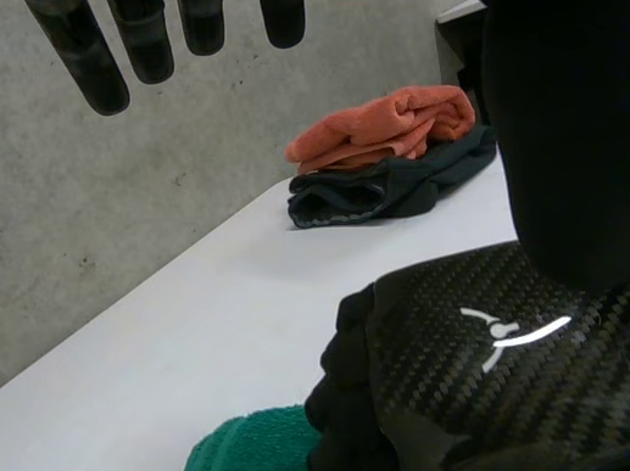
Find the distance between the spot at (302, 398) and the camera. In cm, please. Seen from the camera, the spot at (302, 398) lies at a depth of 35.6 cm.
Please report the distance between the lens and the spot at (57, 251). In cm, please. The spot at (57, 251) lies at roughly 63.3 cm from the camera.
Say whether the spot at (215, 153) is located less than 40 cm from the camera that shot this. No
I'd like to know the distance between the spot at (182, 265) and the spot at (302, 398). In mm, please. Measured in 3D, the distance from the spot at (182, 265) to the spot at (302, 398) is 429 mm.
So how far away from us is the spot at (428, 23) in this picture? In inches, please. The estimated depth of the spot at (428, 23) from the camera is 62.1 in.
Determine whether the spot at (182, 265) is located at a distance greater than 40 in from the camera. No
